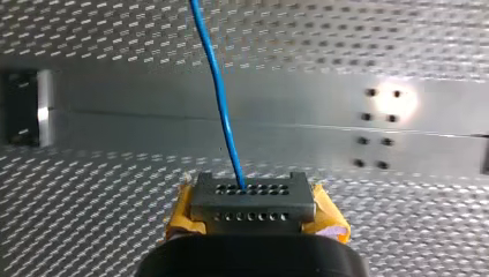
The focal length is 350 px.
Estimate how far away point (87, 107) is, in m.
0.452
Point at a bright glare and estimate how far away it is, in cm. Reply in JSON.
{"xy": [399, 106], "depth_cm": 43.2}
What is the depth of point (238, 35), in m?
0.423
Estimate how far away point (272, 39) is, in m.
0.423
